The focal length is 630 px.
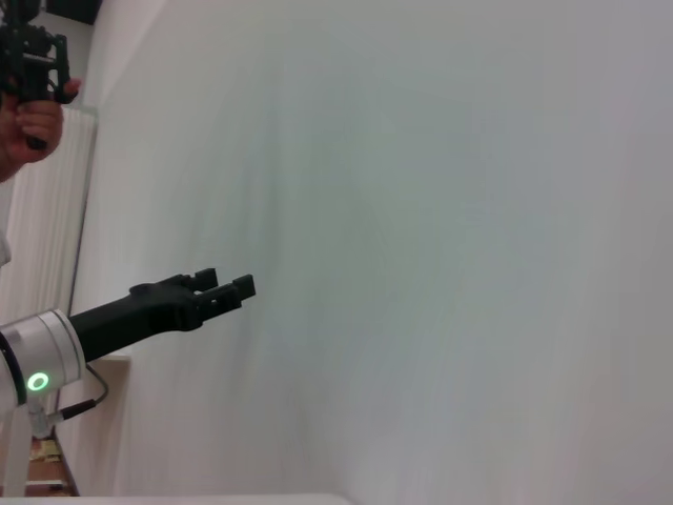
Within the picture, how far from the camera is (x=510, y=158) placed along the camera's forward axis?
0.329 meters

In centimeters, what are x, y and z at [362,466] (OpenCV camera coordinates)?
(1.1, 13.1, 39.5)

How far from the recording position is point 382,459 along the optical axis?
1.248ft

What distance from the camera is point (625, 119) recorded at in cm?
28.1

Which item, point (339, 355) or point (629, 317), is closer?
point (629, 317)

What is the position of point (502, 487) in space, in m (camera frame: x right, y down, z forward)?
(0.075, 0.111, 0.306)

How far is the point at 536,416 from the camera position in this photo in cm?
29.4

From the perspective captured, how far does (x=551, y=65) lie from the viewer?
12.50 inches

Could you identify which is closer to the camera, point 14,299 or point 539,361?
point 539,361

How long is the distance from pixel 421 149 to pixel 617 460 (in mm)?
204

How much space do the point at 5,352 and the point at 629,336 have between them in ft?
0.881

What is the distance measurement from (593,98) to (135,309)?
244 mm

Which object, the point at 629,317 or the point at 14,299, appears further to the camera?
the point at 14,299

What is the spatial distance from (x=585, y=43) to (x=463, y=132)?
79 millimetres

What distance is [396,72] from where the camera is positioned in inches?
16.51

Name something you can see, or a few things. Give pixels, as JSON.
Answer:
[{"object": "green ring light", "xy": [38, 381]}]

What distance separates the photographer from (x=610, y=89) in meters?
0.289

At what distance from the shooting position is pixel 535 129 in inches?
12.56
